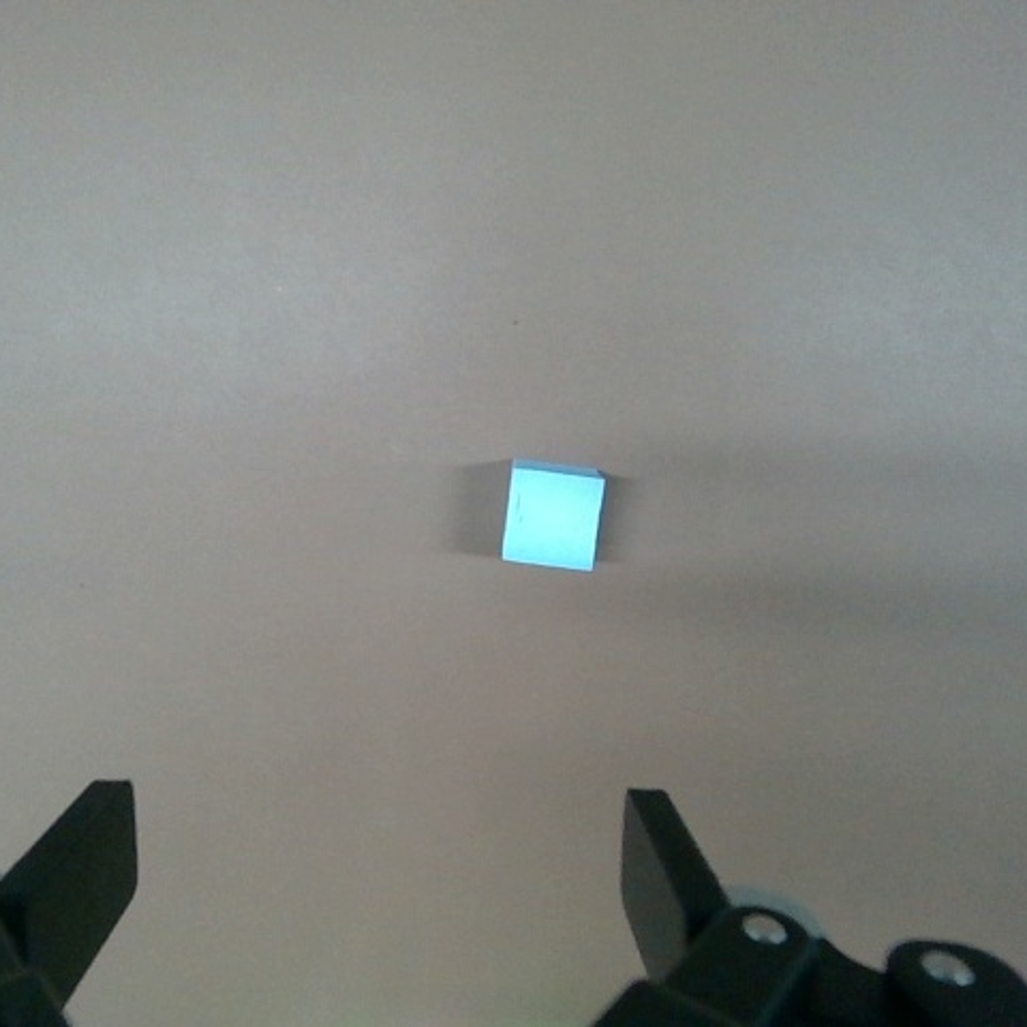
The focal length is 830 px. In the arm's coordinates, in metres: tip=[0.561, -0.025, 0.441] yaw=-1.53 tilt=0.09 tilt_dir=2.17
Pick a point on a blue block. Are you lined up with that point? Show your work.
Blue block: at (557, 501)
Going straight down, the gripper lands at: (467, 523)
Offset right in the picture ~ 0.060 m
Offset up in the picture ~ 0.023 m
Picture right, in the arm's axes = (cos(yaw), sin(yaw)) = (cos(-1.53), sin(-1.53)) = (0.041, -0.999)
Picture up, in the arm's axes = (-sin(yaw), cos(yaw)) = (0.999, 0.041)
Move = offset right * picture right + offset up * picture up = 0.060 * (0.041, -0.999) + 0.023 * (0.999, 0.041) = (0.025, -0.059) m
Target = tip + move = (0.561, -0.025) + (0.025, -0.059) = (0.586, -0.084) m
Distance to move = sqrt(0.025**2 + (-0.059)**2) = 0.064 m
Lined up (within 0.02 m)? 0.064 >= 0.02, so no
